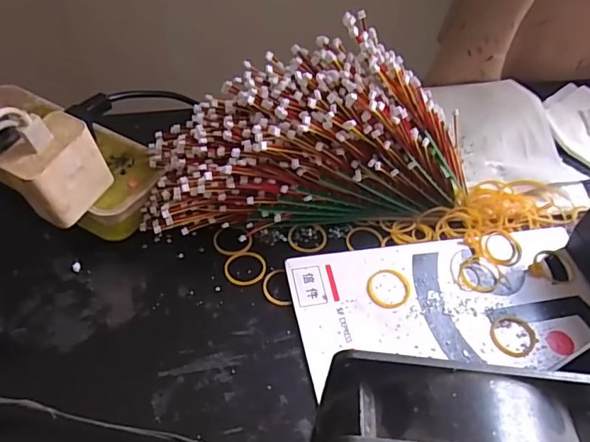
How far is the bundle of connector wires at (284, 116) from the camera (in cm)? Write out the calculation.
Endpoints: (144, 209), (466, 185)
True span ~ 23.6 cm
Span in the image = sqrt((466 - 144)**2 + (209 - 185)**2) = 323 px
Focal length ~ 480 px
Depth = focal length * true span / span in the image = 480 * 23.6 / 323 = 35.1 cm
